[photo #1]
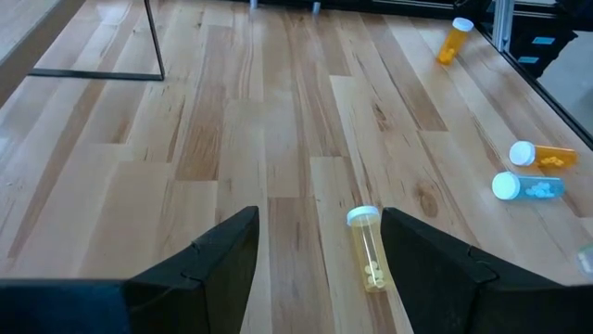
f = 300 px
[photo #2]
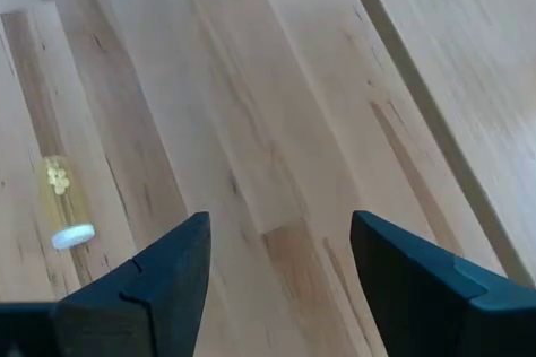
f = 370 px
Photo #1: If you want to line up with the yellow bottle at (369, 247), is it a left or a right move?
Right
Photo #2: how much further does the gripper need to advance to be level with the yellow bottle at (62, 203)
About 14.6 centimeters
